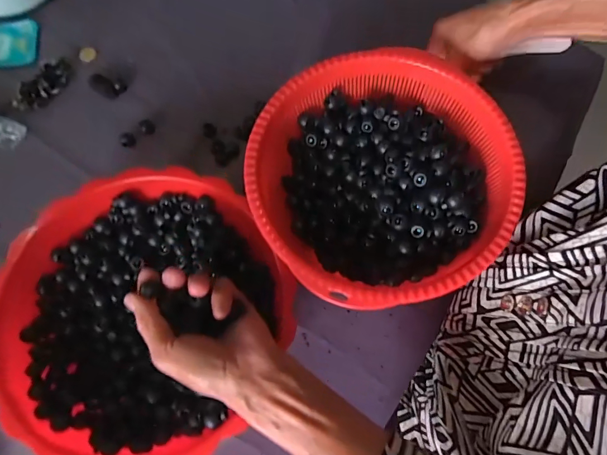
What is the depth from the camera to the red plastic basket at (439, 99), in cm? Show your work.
Edge pixels: (243, 178), (525, 178)
True size across the line of sight: about 26.6 cm
Apparent size = 525 - 243 = 282 px
Focal length: about 390 px
Distance = focal length * true size / apparent size = 390 * 26.6 / 282 = 36.8 cm
